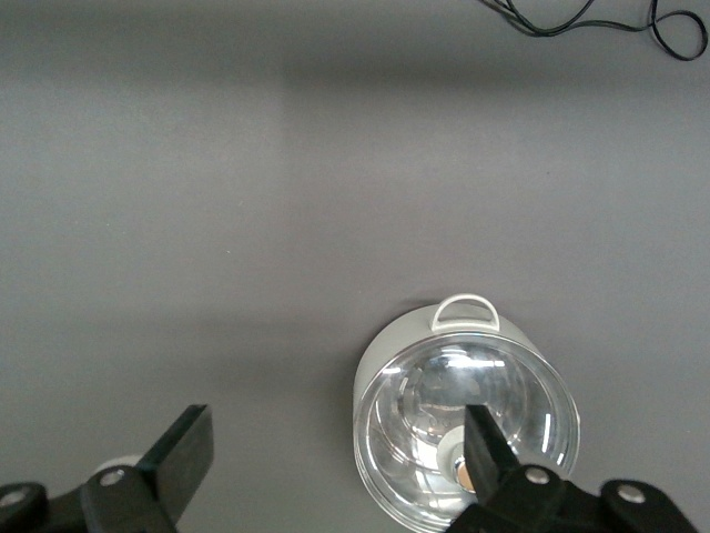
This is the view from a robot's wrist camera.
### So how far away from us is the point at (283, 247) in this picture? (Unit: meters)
~0.565 m

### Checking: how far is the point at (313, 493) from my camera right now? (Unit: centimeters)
~61.7 cm

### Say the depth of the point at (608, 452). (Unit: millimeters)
~597 mm

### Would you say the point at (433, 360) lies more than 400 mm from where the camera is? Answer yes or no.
yes

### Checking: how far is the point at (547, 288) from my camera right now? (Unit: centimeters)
~56.5 cm

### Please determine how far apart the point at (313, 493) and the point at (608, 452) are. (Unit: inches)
~16.6 in

